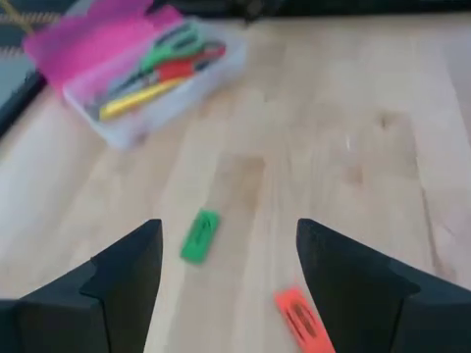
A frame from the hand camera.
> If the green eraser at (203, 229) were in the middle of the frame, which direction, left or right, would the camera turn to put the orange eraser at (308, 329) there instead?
Right.
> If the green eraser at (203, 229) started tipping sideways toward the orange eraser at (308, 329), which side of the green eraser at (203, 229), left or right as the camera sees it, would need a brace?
Right.
